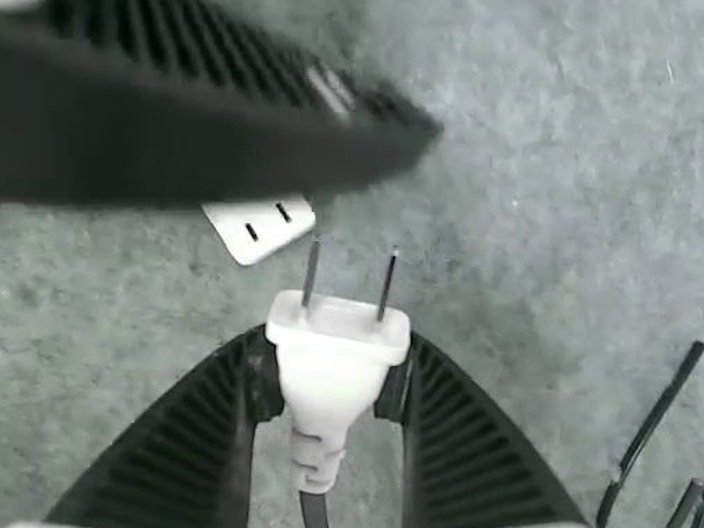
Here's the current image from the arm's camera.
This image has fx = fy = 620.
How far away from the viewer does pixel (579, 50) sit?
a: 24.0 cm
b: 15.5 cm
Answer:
a: 24.0 cm
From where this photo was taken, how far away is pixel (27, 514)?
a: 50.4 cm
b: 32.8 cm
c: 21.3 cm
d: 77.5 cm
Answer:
c: 21.3 cm
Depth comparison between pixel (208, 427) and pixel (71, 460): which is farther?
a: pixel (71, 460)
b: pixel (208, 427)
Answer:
a: pixel (71, 460)
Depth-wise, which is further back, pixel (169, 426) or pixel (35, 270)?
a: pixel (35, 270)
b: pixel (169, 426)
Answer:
a: pixel (35, 270)
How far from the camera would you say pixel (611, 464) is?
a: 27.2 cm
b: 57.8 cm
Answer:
a: 27.2 cm
